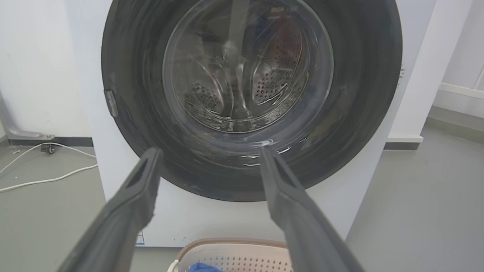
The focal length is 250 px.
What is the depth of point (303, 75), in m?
0.483
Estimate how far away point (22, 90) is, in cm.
106.2
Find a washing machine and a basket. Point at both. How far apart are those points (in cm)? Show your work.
Washing machine: at (239, 57), depth ≈ 47.1 cm
Basket: at (250, 257), depth ≈ 55.3 cm
Offset in the image plane ≈ 42.3 cm
Depth offset = 55.3 - 47.1 = 8.2 cm
Distance = √(offset in the image plane² + depth offset²) = √(42.3² + 8.2²) = 43.1 cm
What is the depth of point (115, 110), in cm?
43.6
